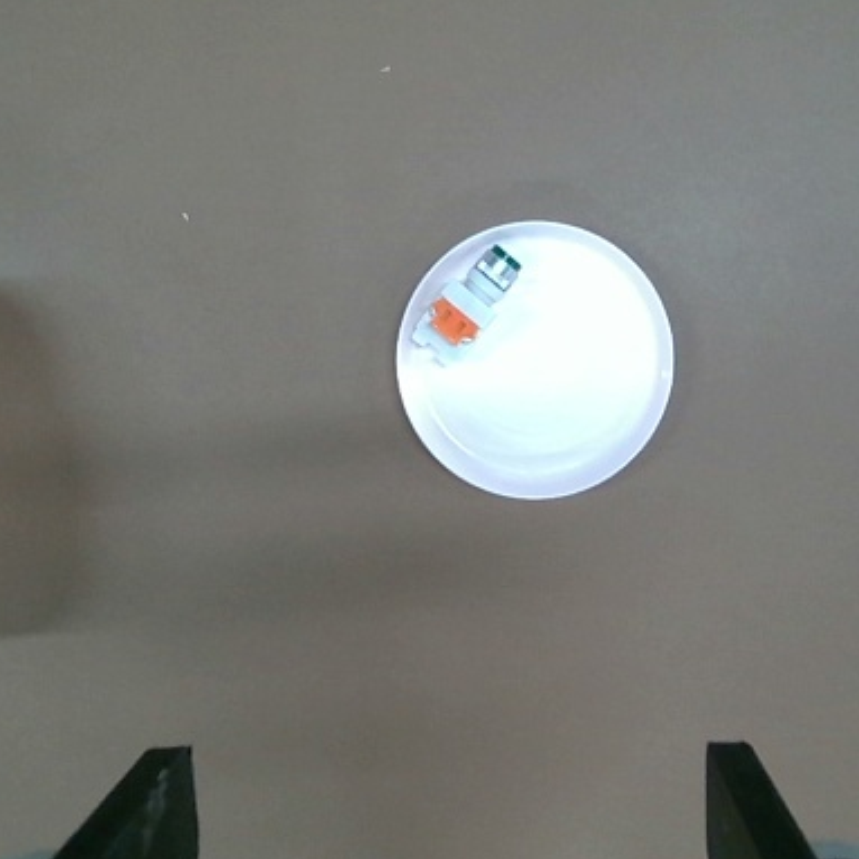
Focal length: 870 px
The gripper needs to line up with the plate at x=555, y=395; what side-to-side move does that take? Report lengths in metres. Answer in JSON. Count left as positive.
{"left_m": -0.047}

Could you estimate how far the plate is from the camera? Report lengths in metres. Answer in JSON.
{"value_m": 0.596}

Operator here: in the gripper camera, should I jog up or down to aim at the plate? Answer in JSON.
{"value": "up"}

